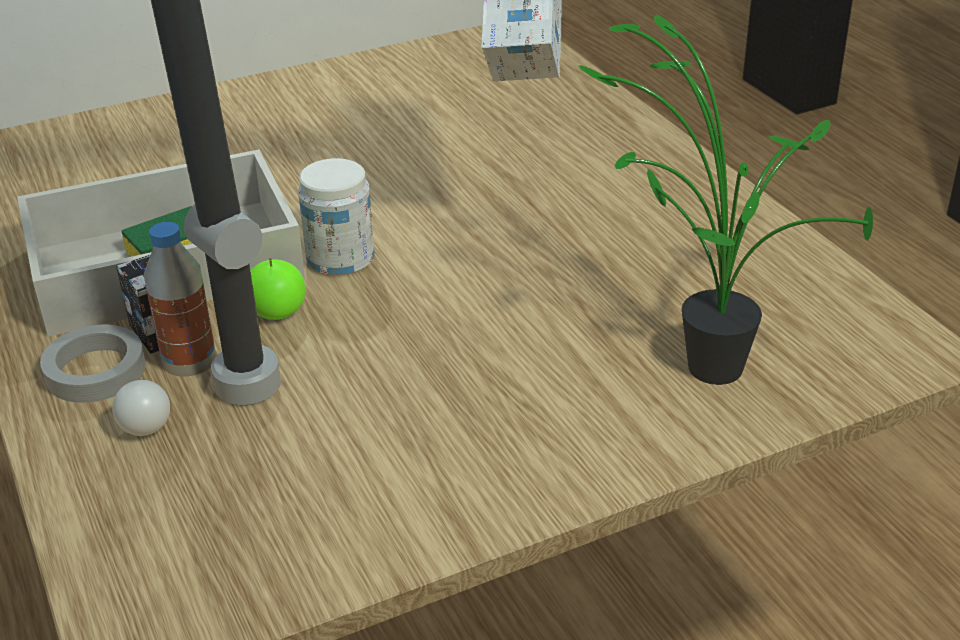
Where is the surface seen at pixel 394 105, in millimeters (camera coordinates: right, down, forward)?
(-127, -318, 1908)

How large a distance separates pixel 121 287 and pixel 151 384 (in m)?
0.185

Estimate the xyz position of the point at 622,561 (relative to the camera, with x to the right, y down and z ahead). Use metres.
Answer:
(0.245, 0.415, 2.211)

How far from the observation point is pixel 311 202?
148.6 cm

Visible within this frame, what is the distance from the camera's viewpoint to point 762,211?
5.388 ft

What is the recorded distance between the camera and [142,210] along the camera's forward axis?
1.625 meters

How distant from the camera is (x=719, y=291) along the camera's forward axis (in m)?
1.332

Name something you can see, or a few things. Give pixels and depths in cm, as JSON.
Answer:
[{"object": "ball", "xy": [141, 407], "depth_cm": 127.8}]

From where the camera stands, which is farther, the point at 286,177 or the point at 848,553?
the point at 848,553

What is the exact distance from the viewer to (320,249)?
4.984 feet

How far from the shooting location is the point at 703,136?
344.8 centimetres

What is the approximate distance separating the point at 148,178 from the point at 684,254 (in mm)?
670

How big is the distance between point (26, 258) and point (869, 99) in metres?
2.660

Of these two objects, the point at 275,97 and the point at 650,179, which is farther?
the point at 275,97

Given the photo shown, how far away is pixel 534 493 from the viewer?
1.233 m

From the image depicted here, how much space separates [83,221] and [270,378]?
0.422 m

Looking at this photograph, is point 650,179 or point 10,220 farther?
point 10,220

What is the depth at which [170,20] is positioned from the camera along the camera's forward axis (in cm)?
110.5
